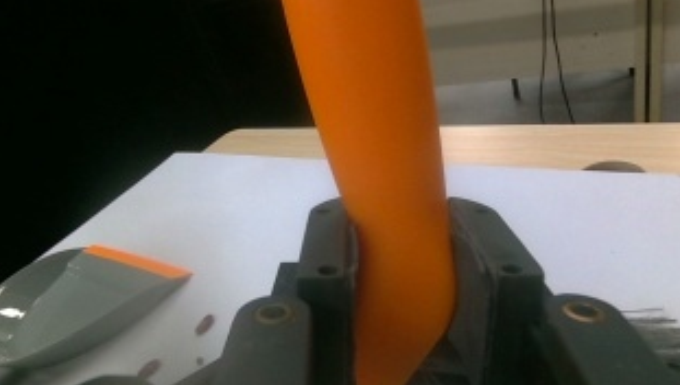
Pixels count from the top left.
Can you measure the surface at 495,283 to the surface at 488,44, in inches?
Roughly 57.9 in in a straight line.
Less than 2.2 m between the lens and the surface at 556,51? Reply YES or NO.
YES
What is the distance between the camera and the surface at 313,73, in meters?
About 0.081 m.
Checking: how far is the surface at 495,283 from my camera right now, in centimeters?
It's 7.2 cm away.
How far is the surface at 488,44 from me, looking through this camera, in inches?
Estimated at 55.4 in.
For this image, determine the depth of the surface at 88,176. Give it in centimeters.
Approximately 108.7 cm.
